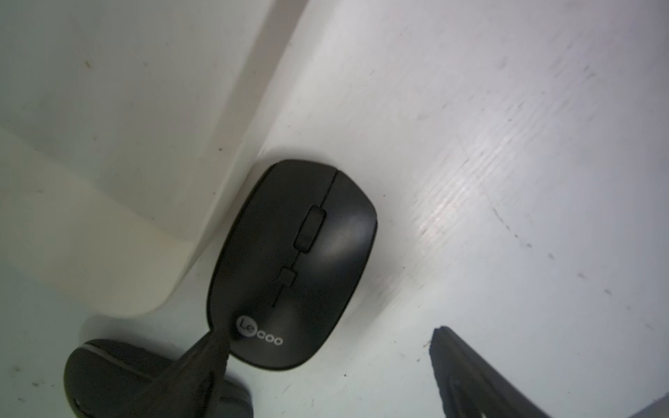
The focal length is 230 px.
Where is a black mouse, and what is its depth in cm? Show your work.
Pixel: (296, 250)
Opposite edges: (245, 361), (335, 168)
Apparent size = √((335 − 245)² + (361 − 168)²) = 213 px
True size ≈ 9.0 cm
Depth = focal length × true size / apparent size = 230 × 9.0 / 213 = 9.7 cm
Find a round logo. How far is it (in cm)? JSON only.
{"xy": [247, 327], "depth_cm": 10.3}
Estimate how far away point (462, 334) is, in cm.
12.4
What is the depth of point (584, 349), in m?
0.124
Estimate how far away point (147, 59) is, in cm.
9.9
